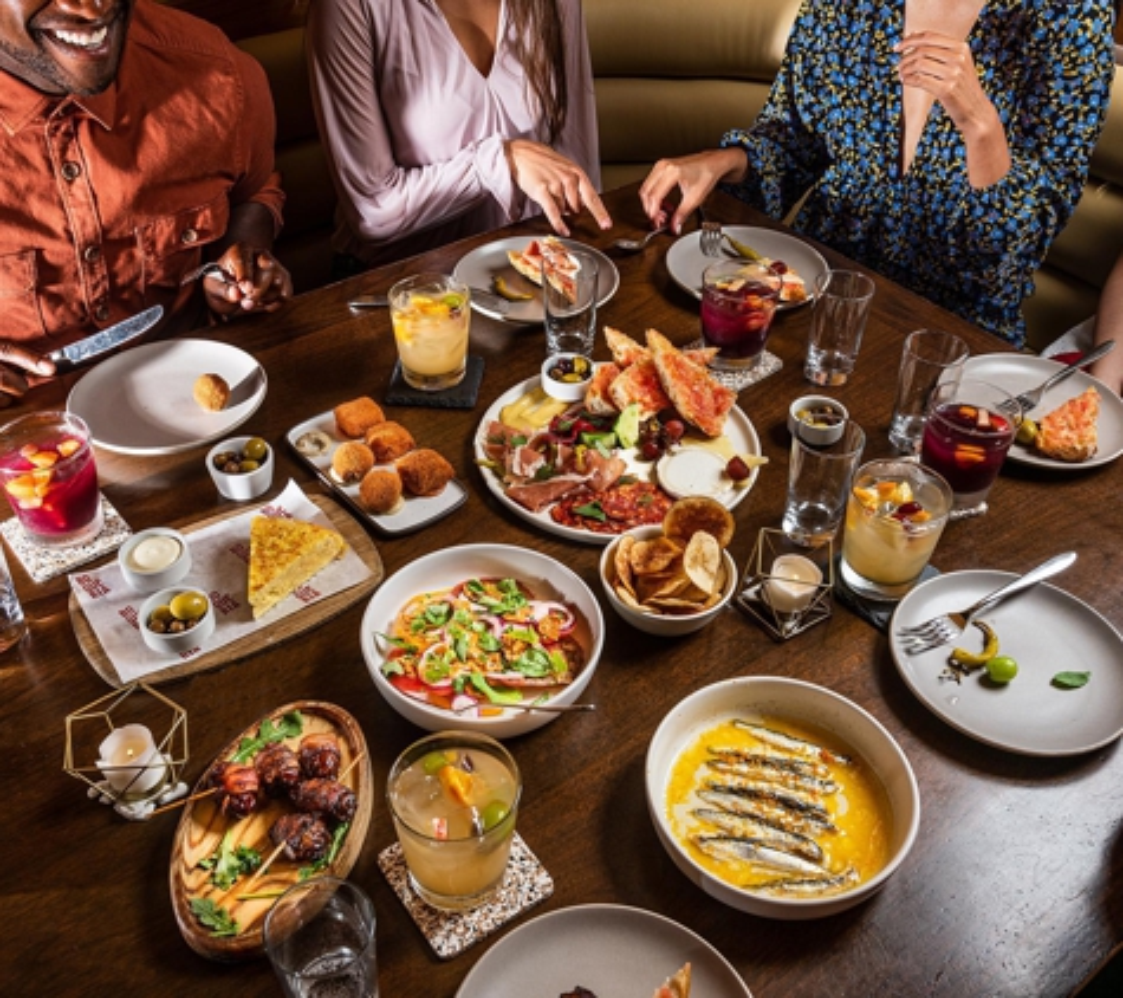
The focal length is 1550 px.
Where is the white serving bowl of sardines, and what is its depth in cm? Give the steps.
Position in the image: (781, 798)
Endpoints: (651, 743), (911, 847)
Span in pixels = √((911 - 651)² + (847 - 743)²) = 280 px
Physical span ≈ 21.2 cm
Depth = focal length × physical span / span in pixels = 1550 × 21.2 / 280 = 117.4 cm
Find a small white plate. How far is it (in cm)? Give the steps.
Position in the image: (166, 396)
Endpoints: (69, 410), (263, 379)
Span in pixels = √((263 - 69)² + (410 - 379)²) = 196 px
Physical span ≈ 19.7 cm
Depth = focal length × physical span / span in pixels = 1550 × 19.7 / 196 = 155.8 cm
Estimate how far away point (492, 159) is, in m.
1.960
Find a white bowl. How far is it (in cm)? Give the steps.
Position in the image: (795, 710)
Endpoints: (660, 727), (916, 833)
Span in pixels = √((916 - 660)² + (833 - 727)²) = 277 px
Physical span ≈ 21.5 cm
Depth = focal length × physical span / span in pixels = 1550 × 21.5 / 277 = 120.3 cm
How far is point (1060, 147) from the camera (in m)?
1.812
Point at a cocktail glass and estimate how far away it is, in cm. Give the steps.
Position in the image: (455, 817)
Endpoints: (455, 731), (455, 909)
Span in pixels = 909 - 731 = 178 px
Physical span ≈ 12.6 cm
Depth = focal length × physical span / span in pixels = 1550 × 12.6 / 178 = 109.7 cm
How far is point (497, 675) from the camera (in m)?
1.242
